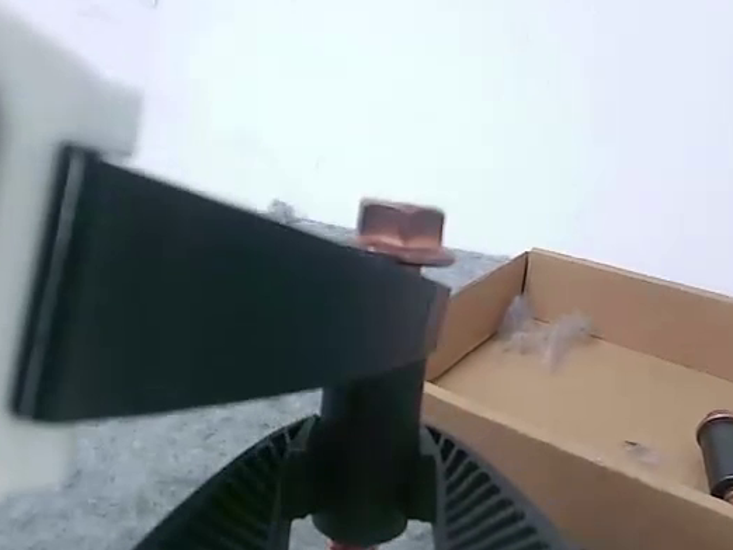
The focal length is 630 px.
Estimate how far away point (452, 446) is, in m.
0.12
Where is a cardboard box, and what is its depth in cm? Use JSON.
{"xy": [677, 352], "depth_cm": 31.8}
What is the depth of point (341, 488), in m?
0.12
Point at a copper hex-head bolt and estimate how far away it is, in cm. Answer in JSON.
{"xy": [402, 232], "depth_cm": 10.8}
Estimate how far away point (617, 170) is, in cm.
41.7
